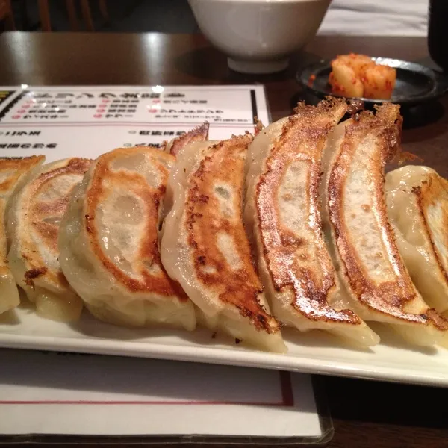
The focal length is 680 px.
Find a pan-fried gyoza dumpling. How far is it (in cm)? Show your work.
Location: (296, 225)
Edges: (281, 119), (312, 328)
Apparent size = sqrt((312 - 281)^2 + (328 - 119)^2) = 211 px
Physical size: about 8.0 cm
Distance = focal length * physical size / apparent size = 680 * 8.0 / 211 = 25.8 cm
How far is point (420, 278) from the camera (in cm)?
25.8
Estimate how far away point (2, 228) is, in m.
0.26
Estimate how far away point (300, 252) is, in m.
0.25
